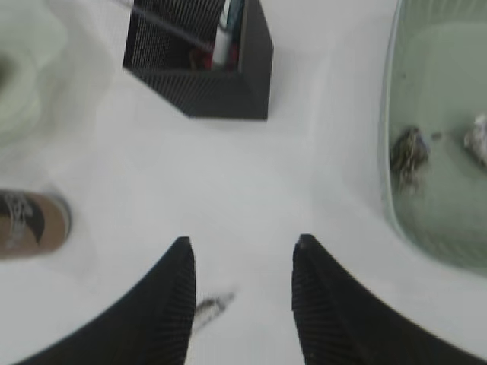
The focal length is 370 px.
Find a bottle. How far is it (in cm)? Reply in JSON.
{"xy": [30, 223], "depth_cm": 28.2}
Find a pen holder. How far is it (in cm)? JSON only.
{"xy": [205, 84], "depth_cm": 23.2}
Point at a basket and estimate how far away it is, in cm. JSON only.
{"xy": [395, 221], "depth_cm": 19.6}
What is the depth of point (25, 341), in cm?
32.3
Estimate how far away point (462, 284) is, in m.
0.264
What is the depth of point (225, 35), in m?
0.248
